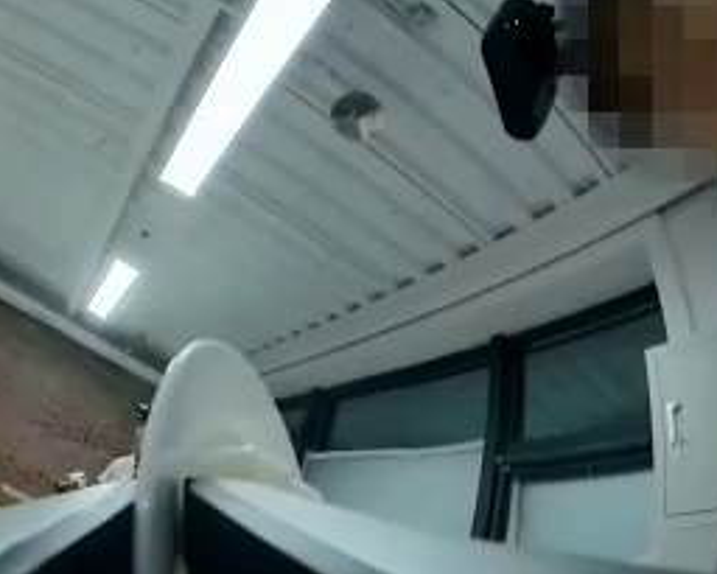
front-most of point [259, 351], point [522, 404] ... point [522, 404]
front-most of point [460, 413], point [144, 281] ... point [460, 413]
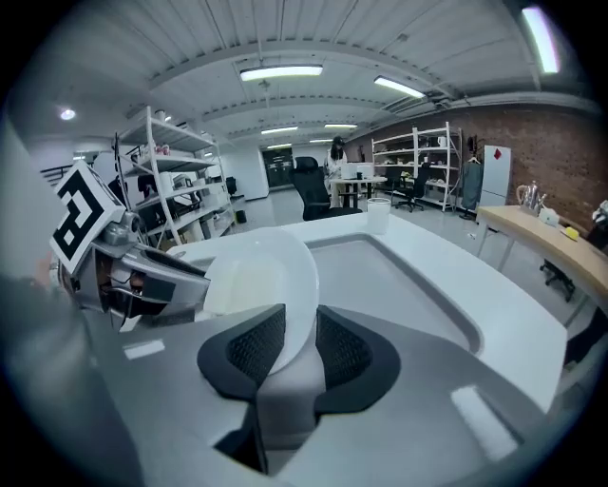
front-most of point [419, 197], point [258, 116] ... point [419, 197]
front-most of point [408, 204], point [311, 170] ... point [311, 170]
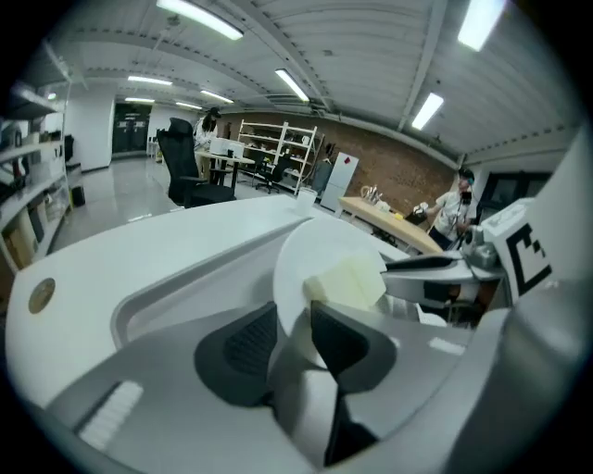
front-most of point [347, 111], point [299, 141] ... point [347, 111]
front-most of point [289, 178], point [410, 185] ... point [410, 185]
